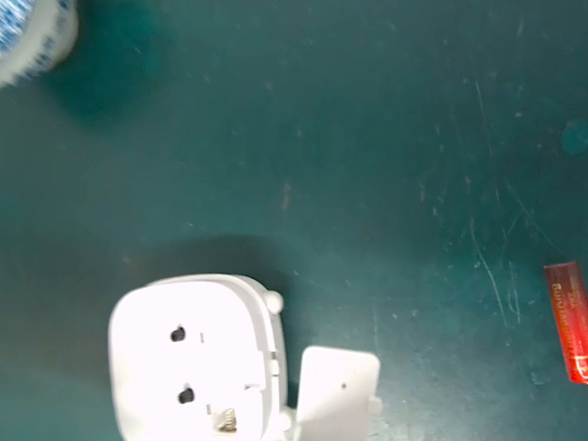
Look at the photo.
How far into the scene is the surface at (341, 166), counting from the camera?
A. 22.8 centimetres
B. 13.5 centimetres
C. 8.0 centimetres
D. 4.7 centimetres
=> A
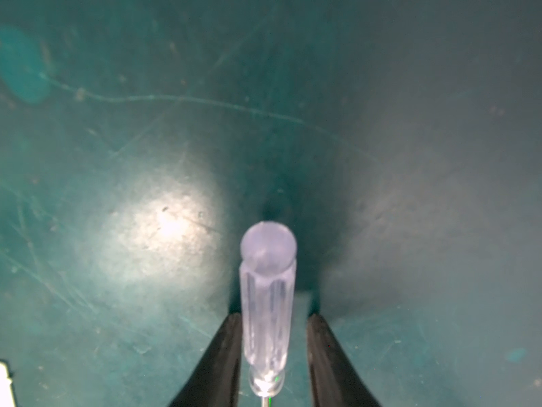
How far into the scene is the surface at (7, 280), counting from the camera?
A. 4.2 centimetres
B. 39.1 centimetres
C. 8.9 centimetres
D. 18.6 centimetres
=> C
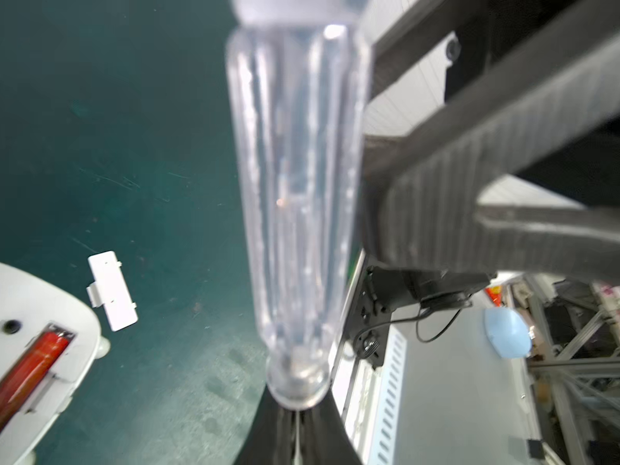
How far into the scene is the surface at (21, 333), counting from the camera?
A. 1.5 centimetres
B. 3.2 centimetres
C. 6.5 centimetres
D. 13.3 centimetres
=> D
